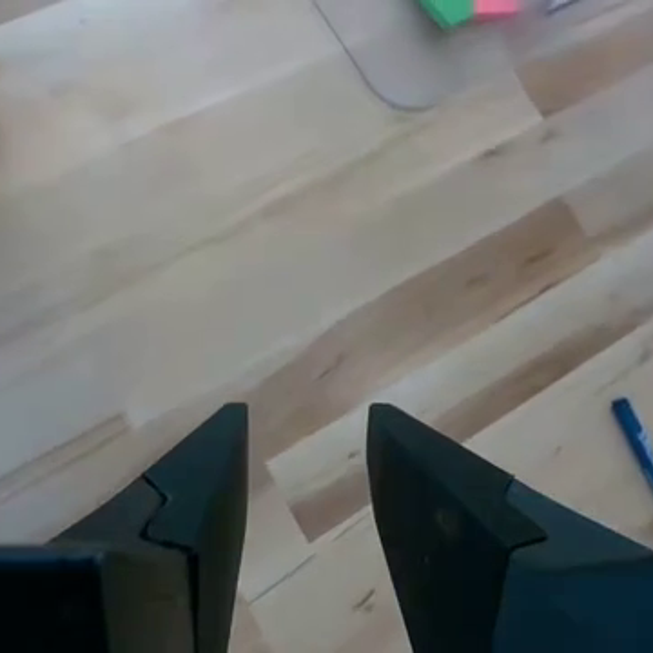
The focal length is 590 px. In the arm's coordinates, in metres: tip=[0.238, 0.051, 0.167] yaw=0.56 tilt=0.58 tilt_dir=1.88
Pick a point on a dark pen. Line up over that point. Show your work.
Dark pen: at (624, 410)
Going straight down, the gripper lands at: (224, 450)
Error right in the picture: about 0.221 m
Error up in the picture: about 0.021 m
Picture right, in the arm's axes = (cos(yaw), sin(yaw)) = (cos(0.56), sin(0.56)) = (0.847, 0.531)
Picture up, in the arm's axes = (-sin(yaw), cos(yaw)) = (-0.531, 0.847)
Move = error right * picture right + error up * picture up = 0.221 * (0.847, 0.531) + 0.021 * (-0.531, 0.847) = (0.176, 0.135) m
Target = tip + move = (0.238, 0.051) + (0.176, 0.135) = (0.414, 0.186) m
Length of the move = sqrt(0.176^2 + 0.135^2) = 0.222 m
Lined up before the move (within 0.02 m)? 0.222 >= 0.02, so no
